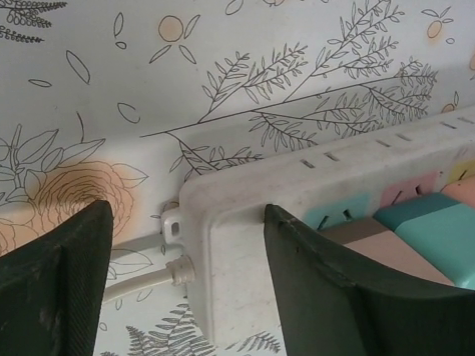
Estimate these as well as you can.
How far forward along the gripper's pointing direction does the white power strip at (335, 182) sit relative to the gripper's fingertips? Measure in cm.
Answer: 1.6 centimetres.
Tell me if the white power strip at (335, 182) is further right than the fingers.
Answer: Yes.
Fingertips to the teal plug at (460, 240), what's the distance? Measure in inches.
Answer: 4.2 inches.
